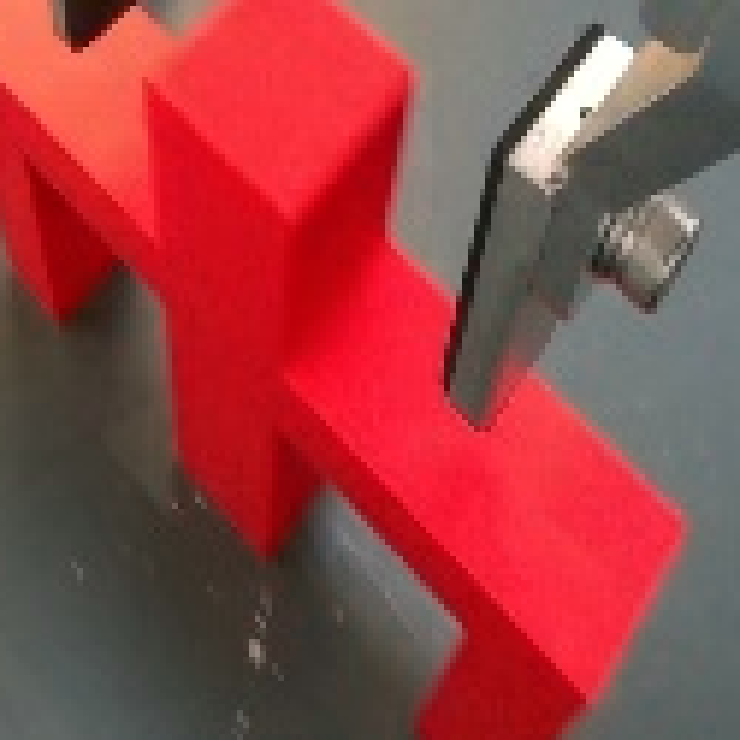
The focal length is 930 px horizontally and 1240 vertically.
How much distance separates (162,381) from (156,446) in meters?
0.014

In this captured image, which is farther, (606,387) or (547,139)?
(606,387)

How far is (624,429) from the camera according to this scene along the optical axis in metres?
0.245

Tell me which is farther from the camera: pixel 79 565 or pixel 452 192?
pixel 452 192

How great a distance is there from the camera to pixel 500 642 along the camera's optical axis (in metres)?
0.159

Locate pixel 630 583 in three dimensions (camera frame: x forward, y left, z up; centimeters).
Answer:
(15.5, -4.1, -2.5)

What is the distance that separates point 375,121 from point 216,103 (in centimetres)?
2.5

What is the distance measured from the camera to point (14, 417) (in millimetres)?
224

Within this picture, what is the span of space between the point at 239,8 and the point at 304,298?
3.8 centimetres

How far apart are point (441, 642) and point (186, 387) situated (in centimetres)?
7.3

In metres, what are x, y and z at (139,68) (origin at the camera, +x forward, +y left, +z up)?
(0.189, 0.048, 0.048)

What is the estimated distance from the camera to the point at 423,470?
0.160 meters

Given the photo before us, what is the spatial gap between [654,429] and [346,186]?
12.6 centimetres

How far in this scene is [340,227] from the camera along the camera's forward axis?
0.156m

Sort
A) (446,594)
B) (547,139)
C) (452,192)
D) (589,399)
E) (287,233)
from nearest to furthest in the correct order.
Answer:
1. (547,139)
2. (287,233)
3. (446,594)
4. (589,399)
5. (452,192)

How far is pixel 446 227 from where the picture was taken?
10.35 inches

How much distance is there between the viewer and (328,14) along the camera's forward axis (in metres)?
0.153

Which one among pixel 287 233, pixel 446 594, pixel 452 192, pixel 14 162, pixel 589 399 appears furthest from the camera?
pixel 452 192

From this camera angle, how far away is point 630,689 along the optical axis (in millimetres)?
220

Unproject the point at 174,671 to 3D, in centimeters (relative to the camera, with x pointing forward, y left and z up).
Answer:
(20.6, 4.4, -5.1)

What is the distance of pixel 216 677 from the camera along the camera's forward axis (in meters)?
0.207

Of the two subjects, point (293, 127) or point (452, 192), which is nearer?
point (293, 127)

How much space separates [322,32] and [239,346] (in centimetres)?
4.6
